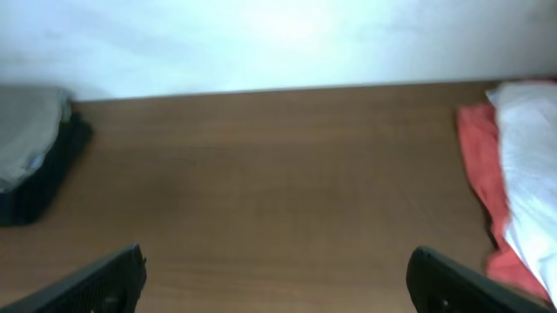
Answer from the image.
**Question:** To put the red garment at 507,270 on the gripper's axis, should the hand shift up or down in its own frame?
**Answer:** Down.

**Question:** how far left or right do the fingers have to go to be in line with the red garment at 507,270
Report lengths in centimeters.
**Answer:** Right 31.7 centimeters.

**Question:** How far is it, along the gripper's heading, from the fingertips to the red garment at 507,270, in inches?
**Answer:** 8.4 inches.

